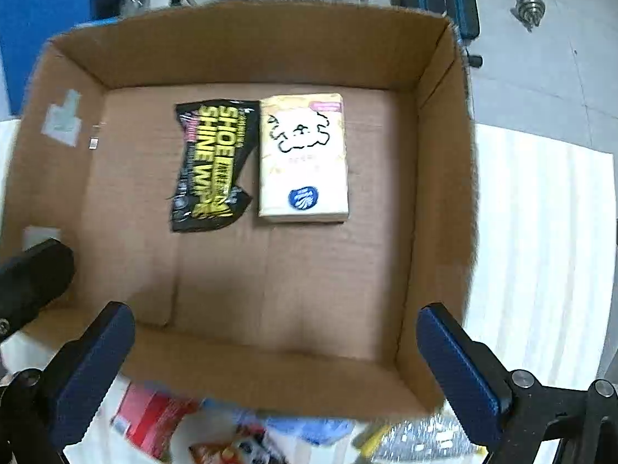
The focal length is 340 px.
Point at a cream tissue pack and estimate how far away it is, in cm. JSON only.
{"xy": [302, 127], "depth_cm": 23.9}
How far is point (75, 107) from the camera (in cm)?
28.4
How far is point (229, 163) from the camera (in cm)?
27.3
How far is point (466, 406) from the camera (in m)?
0.07
